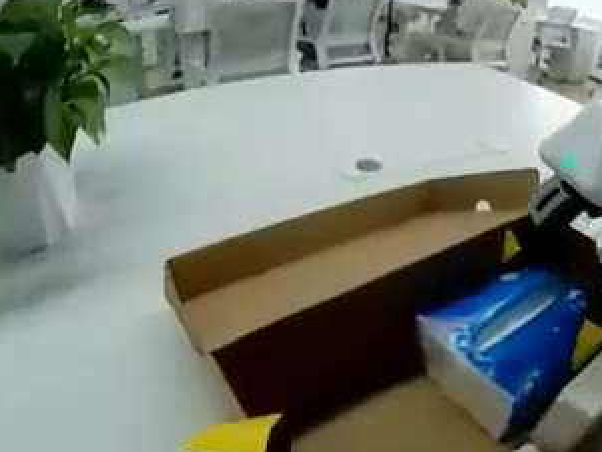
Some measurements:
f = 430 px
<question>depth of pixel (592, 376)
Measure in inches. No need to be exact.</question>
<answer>8 inches</answer>
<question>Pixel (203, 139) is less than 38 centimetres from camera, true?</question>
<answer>No</answer>
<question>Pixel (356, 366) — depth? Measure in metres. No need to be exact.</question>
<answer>0.29 metres</answer>
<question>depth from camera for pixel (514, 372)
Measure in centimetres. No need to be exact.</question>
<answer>23 centimetres</answer>
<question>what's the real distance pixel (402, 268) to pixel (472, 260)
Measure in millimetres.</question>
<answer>69 millimetres</answer>
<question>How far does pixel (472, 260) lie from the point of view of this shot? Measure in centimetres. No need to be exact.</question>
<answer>30 centimetres</answer>
